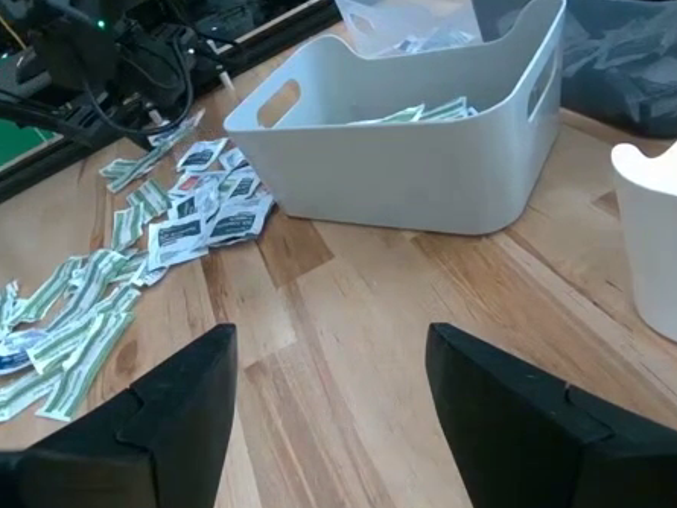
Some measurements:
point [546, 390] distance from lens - 7.5 centimeters
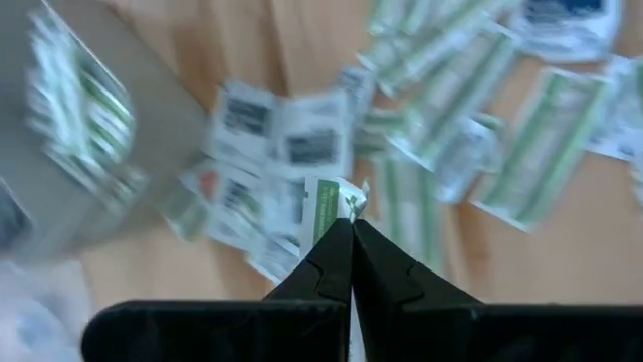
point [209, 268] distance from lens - 24.9 centimeters
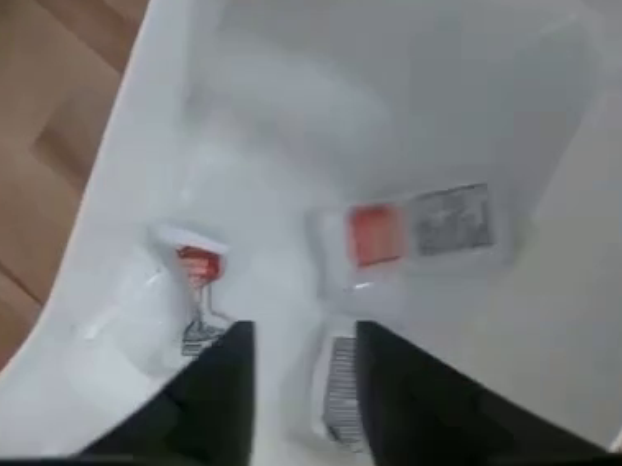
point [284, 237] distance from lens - 18.9 centimeters
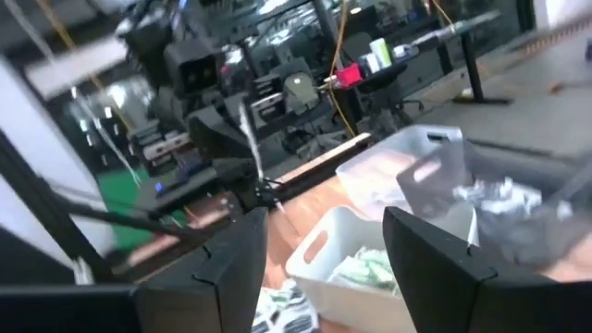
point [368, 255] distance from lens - 39.4 centimeters
